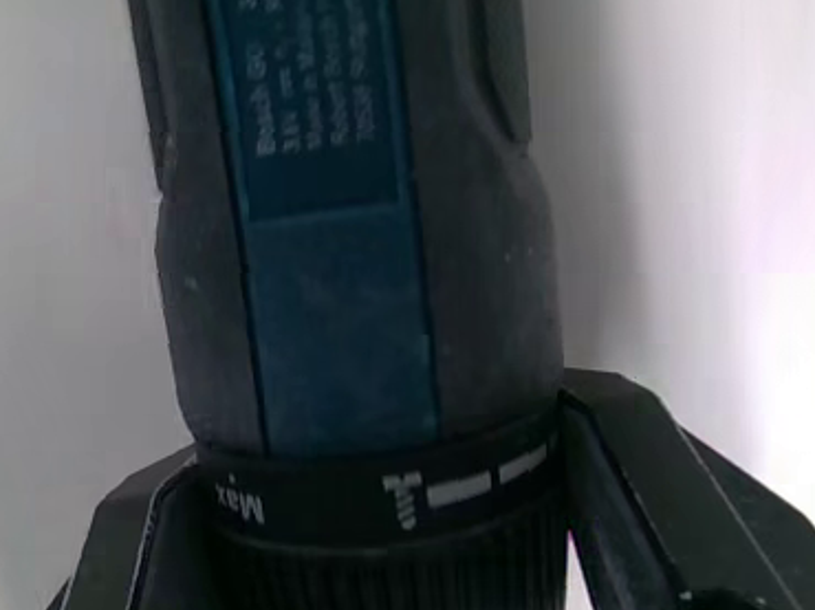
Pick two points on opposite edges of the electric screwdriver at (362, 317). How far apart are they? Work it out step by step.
True span: about 3.5 cm
Endpoints: (171, 340), (556, 294)
Apparent span = sqrt((556 - 171)^2 + (340 - 294)^2) = 388 px
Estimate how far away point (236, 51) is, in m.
0.07
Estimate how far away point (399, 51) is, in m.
0.07
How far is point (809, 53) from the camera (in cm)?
8.7
